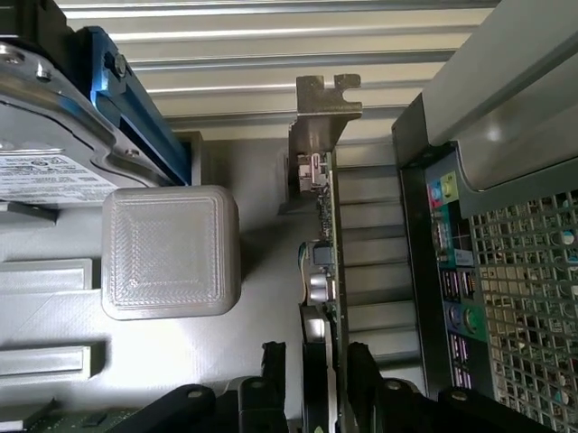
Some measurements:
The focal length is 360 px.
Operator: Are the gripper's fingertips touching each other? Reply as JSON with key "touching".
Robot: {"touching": false}
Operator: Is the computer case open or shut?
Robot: Open
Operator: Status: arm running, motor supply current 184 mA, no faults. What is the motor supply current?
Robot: 184 mA
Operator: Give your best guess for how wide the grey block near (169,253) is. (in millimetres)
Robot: 29 mm.
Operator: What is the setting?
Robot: It is the inside of a metal computer case.
